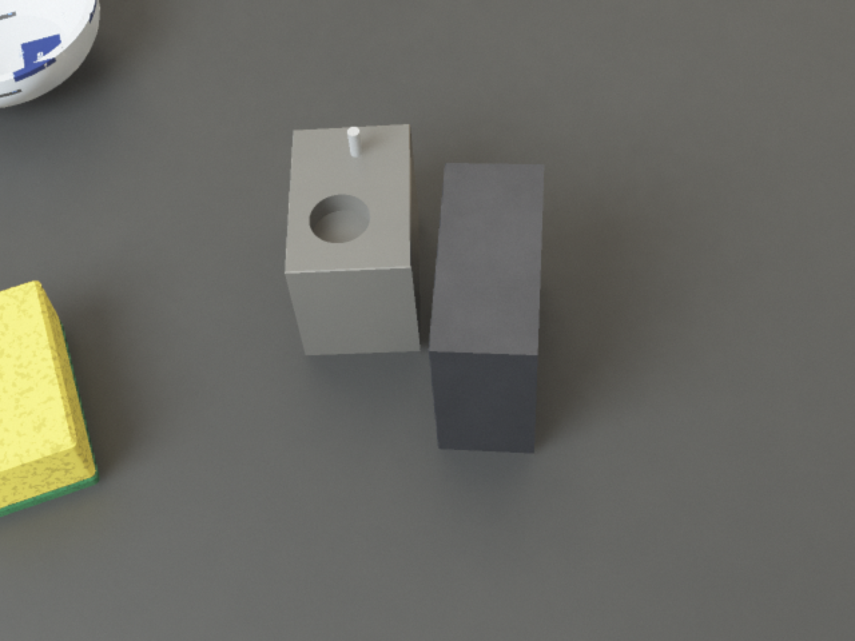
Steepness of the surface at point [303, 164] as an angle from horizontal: 0 degrees
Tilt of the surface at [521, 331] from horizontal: 0 degrees
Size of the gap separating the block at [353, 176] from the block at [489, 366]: 11 mm
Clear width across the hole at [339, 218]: 25 mm
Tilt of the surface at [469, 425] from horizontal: 90 degrees
